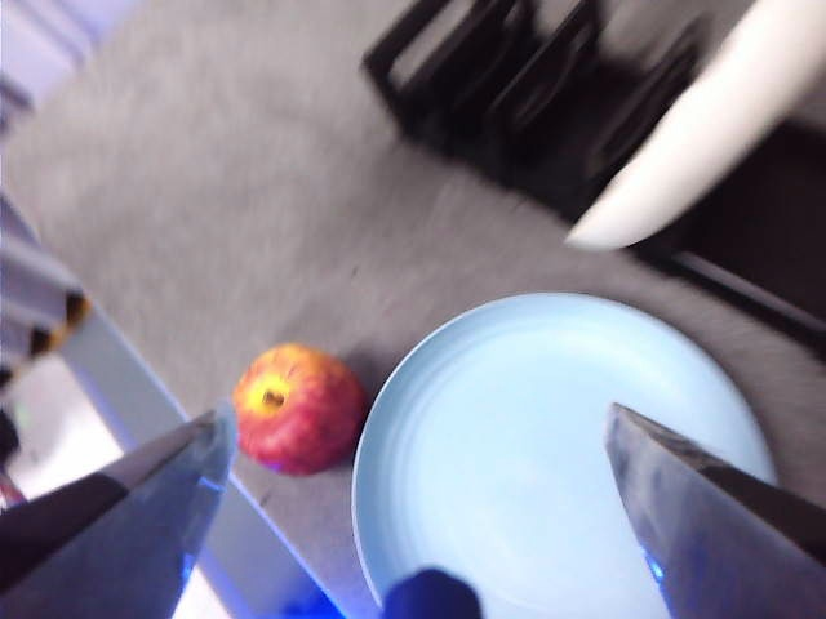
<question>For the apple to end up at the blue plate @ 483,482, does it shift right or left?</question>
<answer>right</answer>
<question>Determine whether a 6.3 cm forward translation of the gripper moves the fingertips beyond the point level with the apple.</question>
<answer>No.</answer>
